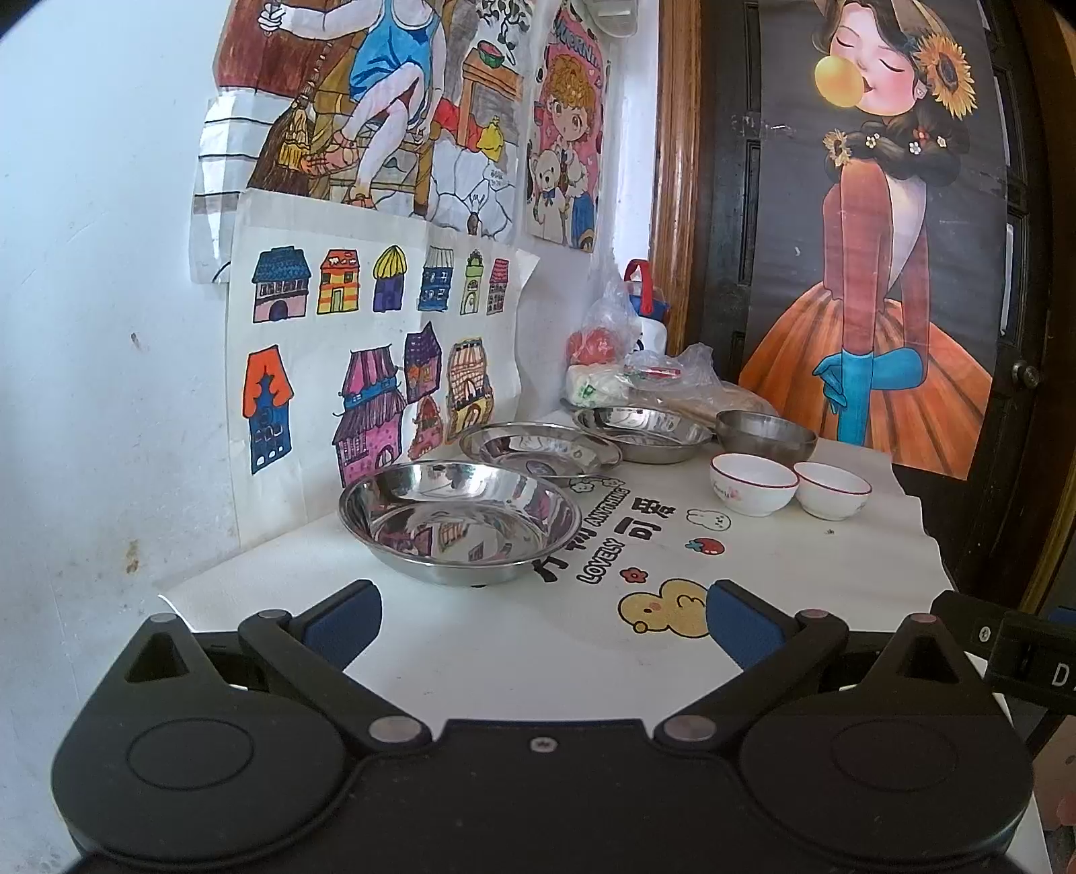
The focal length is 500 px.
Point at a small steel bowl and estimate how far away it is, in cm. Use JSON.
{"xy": [558, 453], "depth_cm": 54.4}
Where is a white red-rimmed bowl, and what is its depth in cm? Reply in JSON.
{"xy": [752, 487], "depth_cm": 41.7}
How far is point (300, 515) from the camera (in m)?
0.347
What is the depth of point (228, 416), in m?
0.273
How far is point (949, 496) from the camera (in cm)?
88.6
